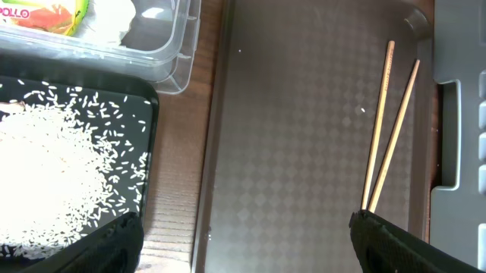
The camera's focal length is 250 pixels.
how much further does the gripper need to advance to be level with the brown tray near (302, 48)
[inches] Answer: 10.1 in
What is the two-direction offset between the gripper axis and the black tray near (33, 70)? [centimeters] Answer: Left: 19.8 cm; up: 2.7 cm
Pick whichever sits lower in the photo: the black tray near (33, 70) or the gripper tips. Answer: The gripper tips
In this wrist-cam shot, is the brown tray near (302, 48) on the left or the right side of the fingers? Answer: Right
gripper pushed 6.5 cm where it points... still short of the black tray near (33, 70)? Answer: Yes
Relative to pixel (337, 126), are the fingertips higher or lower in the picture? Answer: Lower
